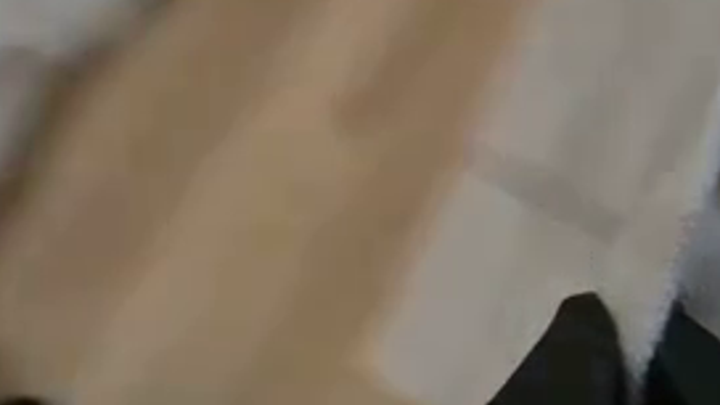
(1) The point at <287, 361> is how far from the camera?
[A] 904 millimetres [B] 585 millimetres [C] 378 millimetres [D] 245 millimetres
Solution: [D]
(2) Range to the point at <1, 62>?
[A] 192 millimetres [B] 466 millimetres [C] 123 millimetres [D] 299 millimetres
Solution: [D]
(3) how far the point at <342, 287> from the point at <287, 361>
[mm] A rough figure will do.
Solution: 27 millimetres
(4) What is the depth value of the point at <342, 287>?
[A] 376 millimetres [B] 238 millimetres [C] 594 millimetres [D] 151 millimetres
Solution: [B]
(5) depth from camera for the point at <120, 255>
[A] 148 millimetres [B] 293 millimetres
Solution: [B]
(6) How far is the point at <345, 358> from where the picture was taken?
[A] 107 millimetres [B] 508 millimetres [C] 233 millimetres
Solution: [C]
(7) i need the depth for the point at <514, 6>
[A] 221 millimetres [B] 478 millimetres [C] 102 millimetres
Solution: [A]
